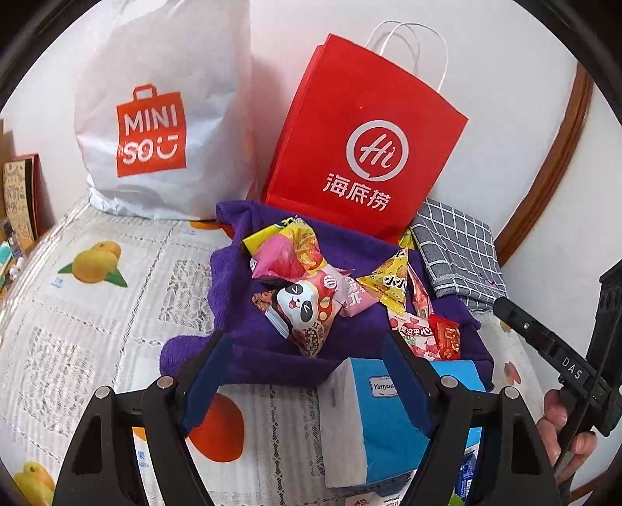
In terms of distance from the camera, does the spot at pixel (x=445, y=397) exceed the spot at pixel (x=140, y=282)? no
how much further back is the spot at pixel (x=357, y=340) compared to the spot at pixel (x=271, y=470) About 112 mm.
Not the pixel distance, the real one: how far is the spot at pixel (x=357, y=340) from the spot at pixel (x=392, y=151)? That's roughly 231 mm.
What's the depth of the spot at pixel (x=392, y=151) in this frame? 263 mm.
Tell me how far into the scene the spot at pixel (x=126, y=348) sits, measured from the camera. Roughly 139 mm from the viewpoint.
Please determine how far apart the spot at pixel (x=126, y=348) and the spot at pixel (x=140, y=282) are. The distance is about 69 mm.
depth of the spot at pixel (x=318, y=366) I'd say 160 mm.
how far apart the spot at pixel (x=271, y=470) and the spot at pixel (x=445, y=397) 130 mm or so.
